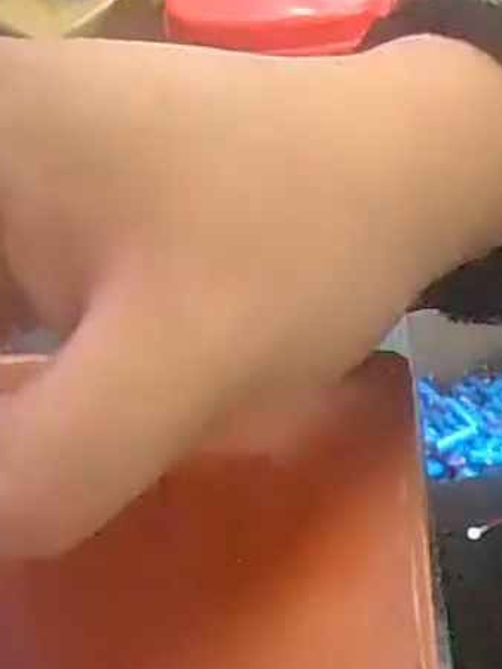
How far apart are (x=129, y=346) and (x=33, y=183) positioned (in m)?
0.026

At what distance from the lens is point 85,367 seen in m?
0.117

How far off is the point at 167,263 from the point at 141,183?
0.012 meters

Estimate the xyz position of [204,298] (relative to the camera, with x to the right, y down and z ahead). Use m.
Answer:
(-0.006, -0.005, 0.122)

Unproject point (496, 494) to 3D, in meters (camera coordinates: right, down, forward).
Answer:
(0.116, 0.076, 0.407)

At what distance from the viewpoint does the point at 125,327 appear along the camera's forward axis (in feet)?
0.389

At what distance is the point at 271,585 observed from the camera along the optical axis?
195 mm

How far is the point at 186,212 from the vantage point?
0.125 metres

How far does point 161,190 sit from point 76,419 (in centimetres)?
3.4

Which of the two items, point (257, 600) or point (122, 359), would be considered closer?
point (122, 359)

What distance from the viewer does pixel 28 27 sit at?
1176mm

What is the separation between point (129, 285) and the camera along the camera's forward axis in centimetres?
12.1

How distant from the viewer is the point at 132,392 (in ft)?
0.383

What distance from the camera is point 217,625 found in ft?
0.629

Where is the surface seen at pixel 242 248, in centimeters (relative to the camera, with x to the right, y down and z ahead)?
(-0.1, -1.2, 12.6)

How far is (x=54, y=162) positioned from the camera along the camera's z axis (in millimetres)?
122

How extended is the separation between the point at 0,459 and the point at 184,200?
0.043m

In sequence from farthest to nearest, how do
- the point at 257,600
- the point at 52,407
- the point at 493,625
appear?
the point at 493,625, the point at 257,600, the point at 52,407

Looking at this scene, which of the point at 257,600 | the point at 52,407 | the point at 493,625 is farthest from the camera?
the point at 493,625

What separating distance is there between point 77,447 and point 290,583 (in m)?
0.095

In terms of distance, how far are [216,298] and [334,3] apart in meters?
0.986

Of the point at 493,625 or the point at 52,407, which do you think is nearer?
the point at 52,407
